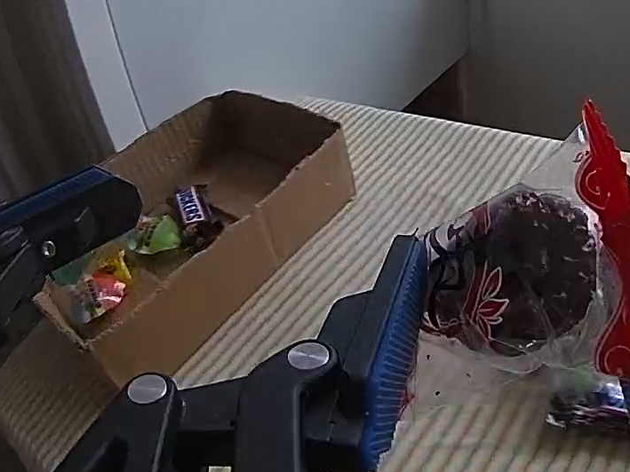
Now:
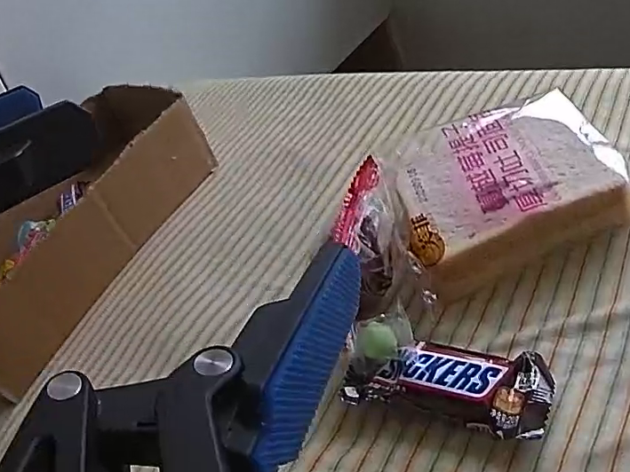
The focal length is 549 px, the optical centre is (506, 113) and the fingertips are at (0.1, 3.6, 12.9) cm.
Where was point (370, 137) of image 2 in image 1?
[504, 190]
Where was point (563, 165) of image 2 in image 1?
out of view
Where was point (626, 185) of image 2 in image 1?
out of view
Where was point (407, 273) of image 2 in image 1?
[596, 326]
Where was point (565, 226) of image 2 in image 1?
out of view
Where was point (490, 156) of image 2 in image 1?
out of view
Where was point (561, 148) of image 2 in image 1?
out of view
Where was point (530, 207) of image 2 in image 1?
out of view
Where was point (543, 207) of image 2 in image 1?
out of view
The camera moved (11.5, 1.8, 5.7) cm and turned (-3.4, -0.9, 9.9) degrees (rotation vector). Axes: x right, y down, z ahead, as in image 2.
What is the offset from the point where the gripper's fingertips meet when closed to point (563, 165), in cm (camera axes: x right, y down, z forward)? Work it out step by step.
Match in image 1: out of view, so can't triangulate
Estimated depth ≈ 25.6 cm
Right of the camera = (x - centre x) × depth / focal length = (563 - 506) × 25.6 / 549 = 2.7 cm
Down from the camera = (y - centre y) × depth / focal length = (165 - 113) × 25.6 / 549 = 2.4 cm
From the fingertips = (right, down, depth) - fingertips = (2.7, 2.4, 25.6) - (0.1, 3.6, 12.9) = (2.6, -1.2, 12.7) cm
Is that point where the fingertips would close? no
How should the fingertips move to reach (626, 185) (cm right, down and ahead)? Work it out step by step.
Match in image 1: out of view, so can't triangulate
Estimated depth ≈ 24.8 cm
Right of the camera ≈ 5.6 cm
Down from the camera ≈ 3.3 cm
From the fingertips = (right, down, depth) - fingertips = (5.6, 3.3, 24.8) - (0.1, 3.6, 12.9) = (5.5, -0.3, 11.9) cm
Is that point where the fingertips would close? no
